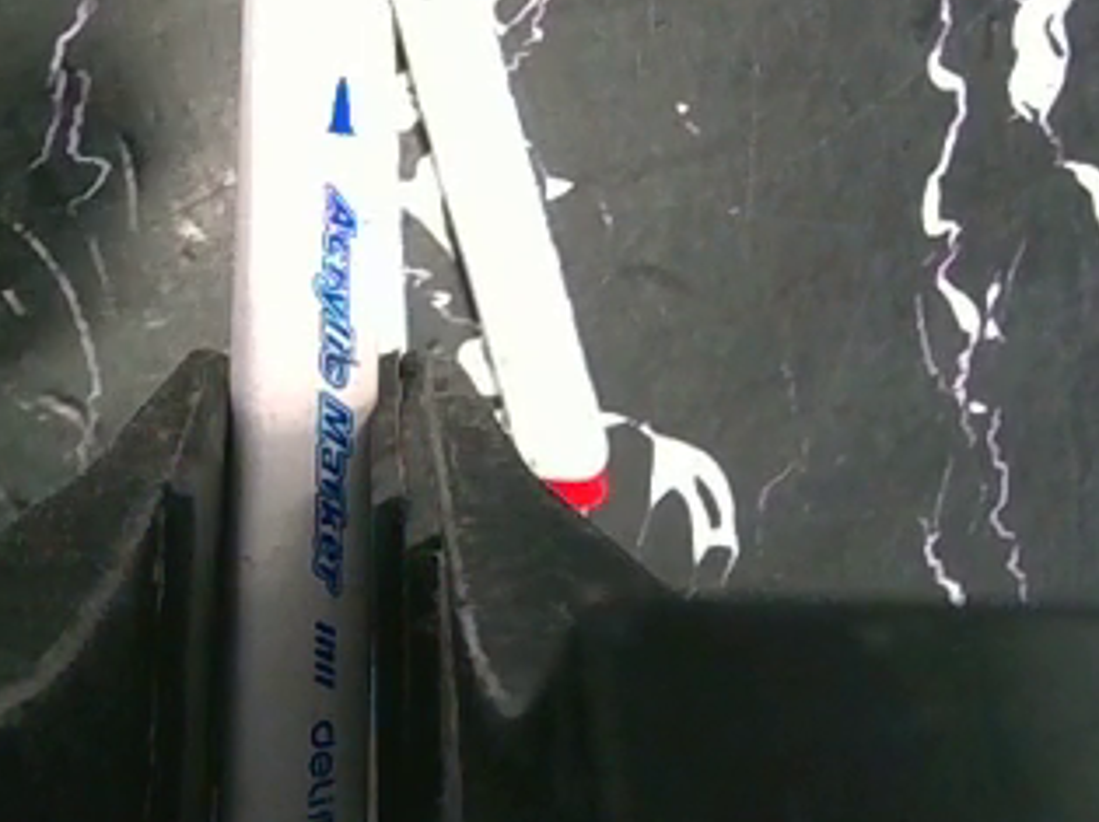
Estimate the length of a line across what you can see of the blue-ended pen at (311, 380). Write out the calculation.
Physical span ≈ 1.2 cm
Opposite edges: (233, 378), (377, 382)
Span in the image = √((377 - 233)² + (382 - 378)²) = 144 px
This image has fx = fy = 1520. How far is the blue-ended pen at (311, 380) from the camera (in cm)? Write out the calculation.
Depth = focal length · physical span / span in the image = 1520 · 1.2 / 144 = 12.7 cm
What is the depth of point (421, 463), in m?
0.110
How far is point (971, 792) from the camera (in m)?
0.032
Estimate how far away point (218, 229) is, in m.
0.201
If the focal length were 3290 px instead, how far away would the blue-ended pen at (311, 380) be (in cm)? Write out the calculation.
Depth = focal length · physical span / span in the image = 3290 · 1.2 / 144 = 27.4 cm
